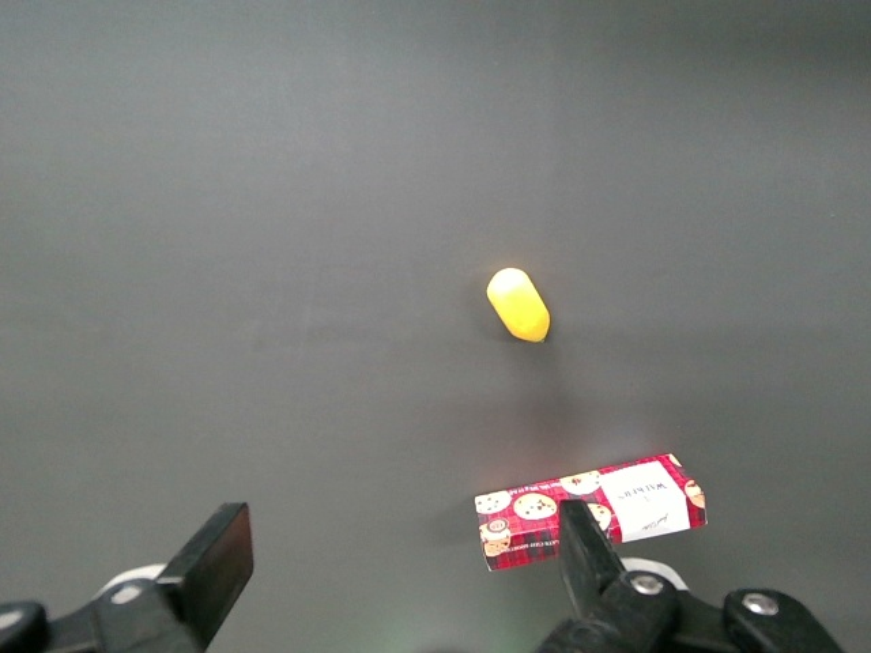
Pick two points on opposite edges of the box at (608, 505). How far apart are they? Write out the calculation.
Real size ≈ 25.3 cm
Endpoints: (481, 533), (698, 486)
Size in the image = √((698 - 481)² + (533 - 486)²) = 222 px
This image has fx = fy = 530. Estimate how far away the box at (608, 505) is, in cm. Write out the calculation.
Depth = focal length × real size / size in the image = 530 × 25.3 / 222 = 60.4 cm
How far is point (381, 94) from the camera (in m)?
0.530
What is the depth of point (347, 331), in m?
0.587
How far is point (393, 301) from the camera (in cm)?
58.0
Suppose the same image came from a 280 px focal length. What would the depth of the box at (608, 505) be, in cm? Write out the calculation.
Depth = focal length × real size / size in the image = 280 × 25.3 / 222 = 31.9 cm
